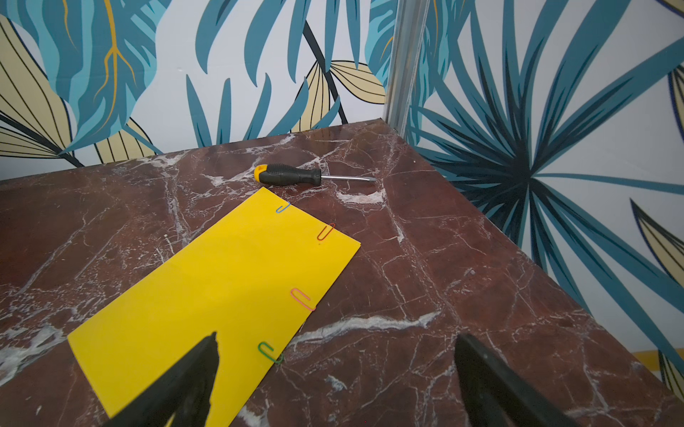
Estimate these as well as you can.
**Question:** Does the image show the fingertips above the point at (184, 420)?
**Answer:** Yes.

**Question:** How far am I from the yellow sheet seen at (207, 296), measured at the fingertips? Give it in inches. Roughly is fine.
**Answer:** 7 inches away.

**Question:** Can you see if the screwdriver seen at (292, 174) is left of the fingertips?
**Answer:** yes

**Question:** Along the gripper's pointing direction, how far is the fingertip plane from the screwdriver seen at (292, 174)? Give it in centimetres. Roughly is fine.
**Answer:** The screwdriver seen at (292, 174) is 24 centimetres ahead.

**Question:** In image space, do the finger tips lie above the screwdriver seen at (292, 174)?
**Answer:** No.

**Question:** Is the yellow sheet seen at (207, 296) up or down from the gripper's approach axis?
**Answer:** The gripper should go down.

